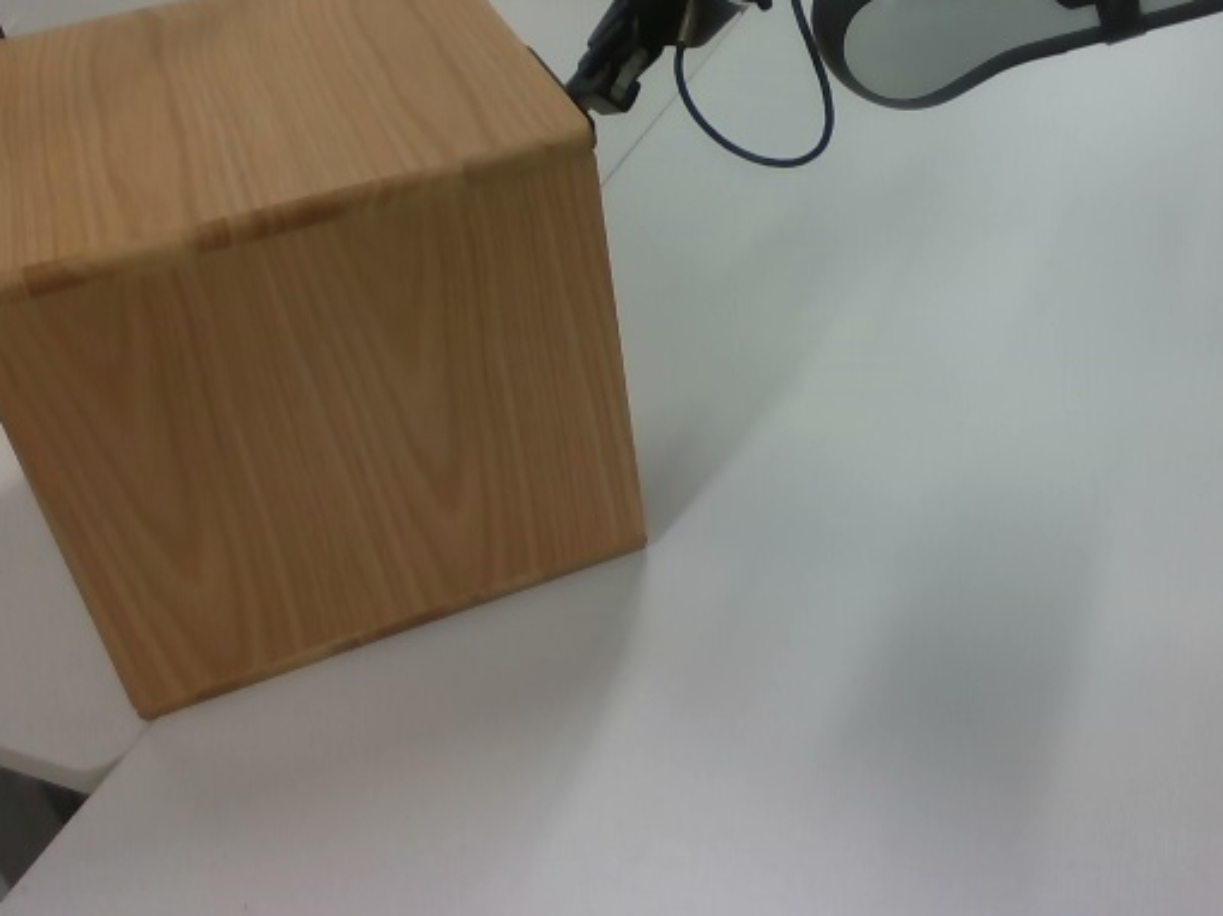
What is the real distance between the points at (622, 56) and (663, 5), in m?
0.05
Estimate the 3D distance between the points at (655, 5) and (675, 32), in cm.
2.2
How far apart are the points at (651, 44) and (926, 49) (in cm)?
22.0
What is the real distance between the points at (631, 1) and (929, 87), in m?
0.22
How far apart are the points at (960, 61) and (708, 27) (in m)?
0.20
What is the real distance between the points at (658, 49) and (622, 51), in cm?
2.3
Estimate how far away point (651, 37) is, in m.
0.93
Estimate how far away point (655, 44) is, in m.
0.94
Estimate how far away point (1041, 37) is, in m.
0.78
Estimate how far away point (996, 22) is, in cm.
77.5
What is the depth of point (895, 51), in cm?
78.5
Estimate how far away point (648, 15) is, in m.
0.92
